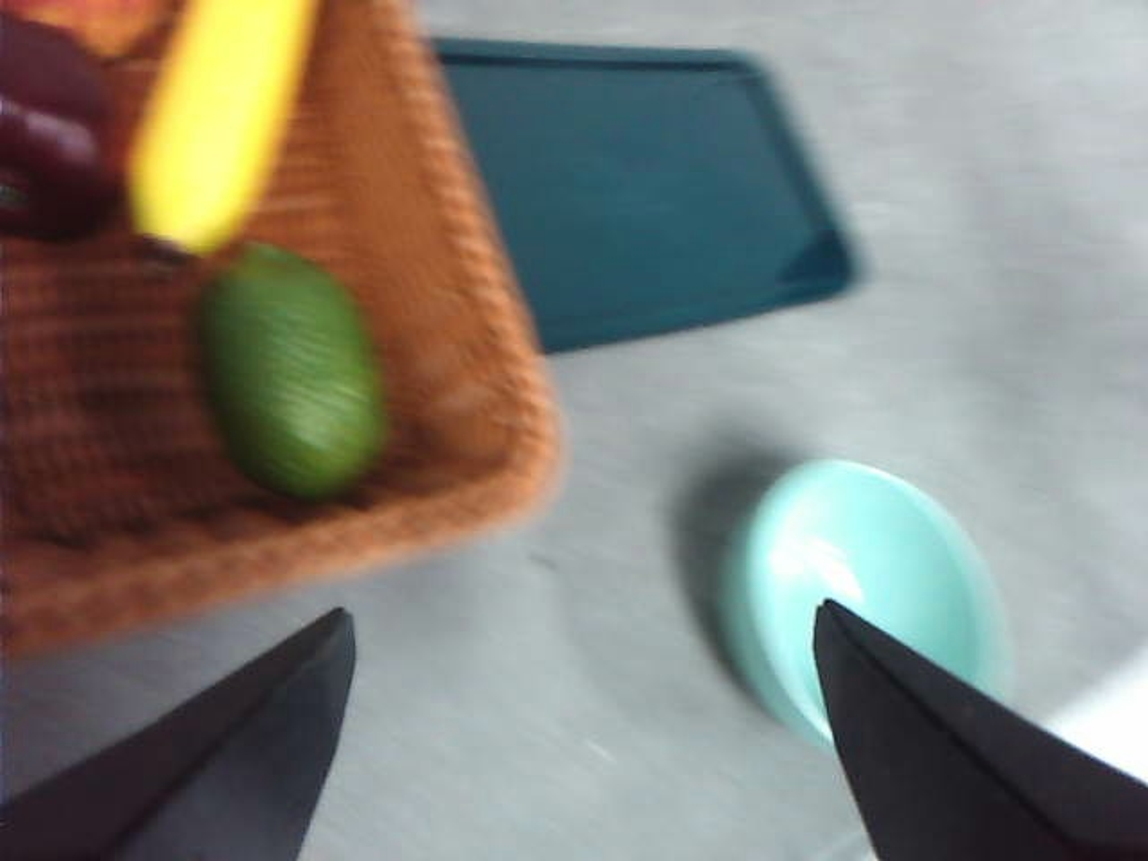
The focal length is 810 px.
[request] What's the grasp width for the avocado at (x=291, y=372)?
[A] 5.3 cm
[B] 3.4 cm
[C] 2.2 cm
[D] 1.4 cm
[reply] [A] 5.3 cm
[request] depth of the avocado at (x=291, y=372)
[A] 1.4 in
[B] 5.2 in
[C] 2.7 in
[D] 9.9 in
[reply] [D] 9.9 in
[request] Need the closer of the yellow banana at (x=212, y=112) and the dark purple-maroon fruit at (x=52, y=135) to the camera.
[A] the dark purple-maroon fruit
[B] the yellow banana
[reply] [A] the dark purple-maroon fruit
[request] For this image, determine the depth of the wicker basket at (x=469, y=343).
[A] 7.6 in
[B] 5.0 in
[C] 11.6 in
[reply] [C] 11.6 in
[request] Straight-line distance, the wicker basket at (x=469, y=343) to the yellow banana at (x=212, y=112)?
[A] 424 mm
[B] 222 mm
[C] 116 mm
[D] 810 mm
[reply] [C] 116 mm
